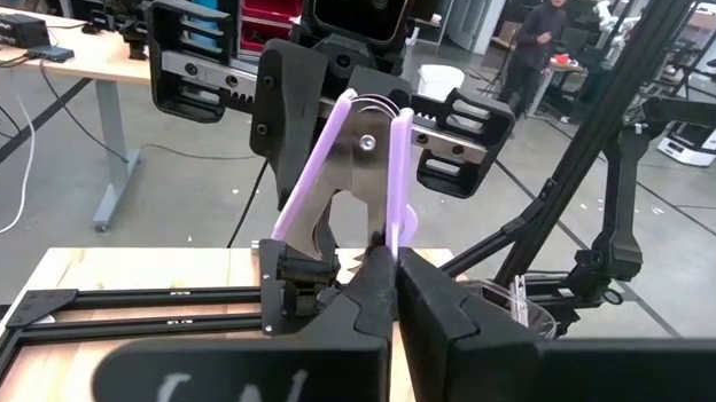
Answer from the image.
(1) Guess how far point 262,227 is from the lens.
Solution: approximately 2.1 metres
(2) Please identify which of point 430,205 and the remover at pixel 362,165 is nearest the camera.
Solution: the remover at pixel 362,165
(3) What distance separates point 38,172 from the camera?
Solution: approximately 2.0 metres
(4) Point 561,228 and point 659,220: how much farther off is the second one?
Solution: approximately 0.5 metres
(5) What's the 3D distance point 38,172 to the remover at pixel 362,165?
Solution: approximately 2.6 metres
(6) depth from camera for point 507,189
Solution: approximately 3.1 metres
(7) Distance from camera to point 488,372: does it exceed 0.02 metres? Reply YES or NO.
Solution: YES
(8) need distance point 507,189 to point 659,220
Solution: approximately 1.5 metres
